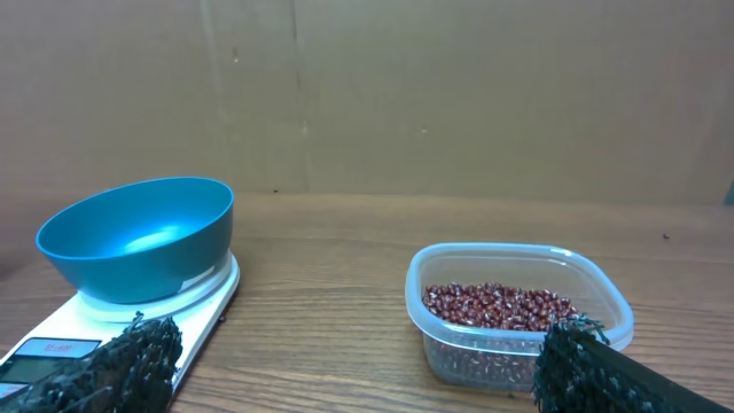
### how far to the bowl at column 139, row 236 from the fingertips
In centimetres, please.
41.3

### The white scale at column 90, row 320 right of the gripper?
no

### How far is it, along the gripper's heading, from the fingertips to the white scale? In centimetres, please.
18.8

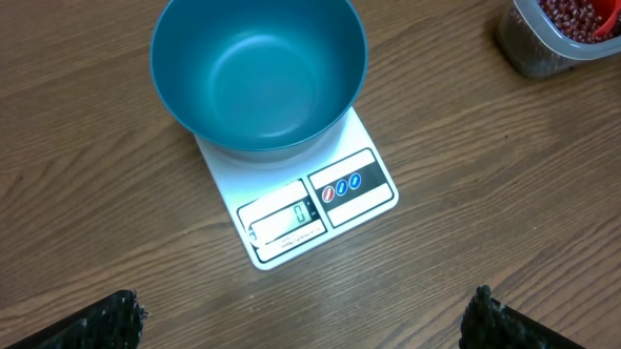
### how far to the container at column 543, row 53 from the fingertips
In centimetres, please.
37.8

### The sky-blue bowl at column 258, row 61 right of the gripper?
no

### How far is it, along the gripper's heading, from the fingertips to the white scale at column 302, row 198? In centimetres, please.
21.3

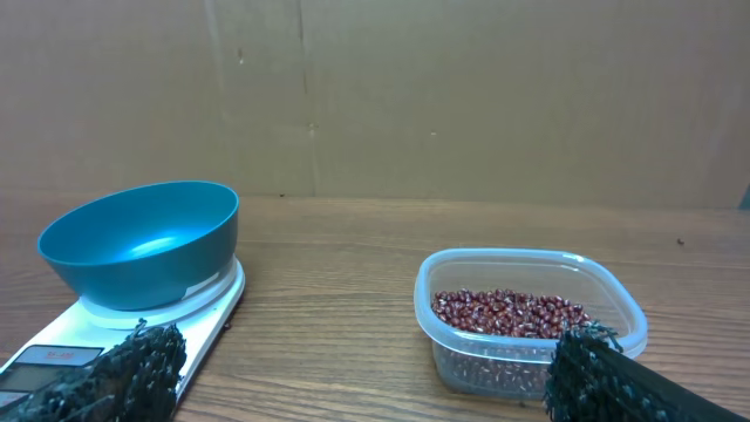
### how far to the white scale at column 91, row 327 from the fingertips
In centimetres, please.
35.3

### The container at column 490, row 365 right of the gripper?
yes

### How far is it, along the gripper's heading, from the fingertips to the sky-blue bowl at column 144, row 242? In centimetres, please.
29.4

